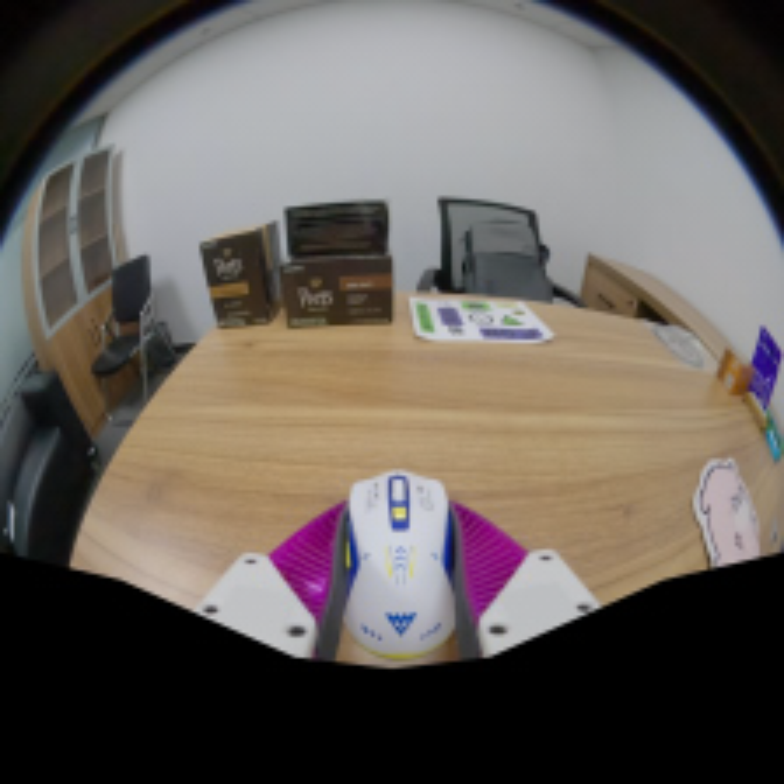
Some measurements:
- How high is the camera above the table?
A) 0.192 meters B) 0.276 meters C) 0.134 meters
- A
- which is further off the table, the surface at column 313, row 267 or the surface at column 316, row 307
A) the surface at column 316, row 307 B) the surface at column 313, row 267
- B
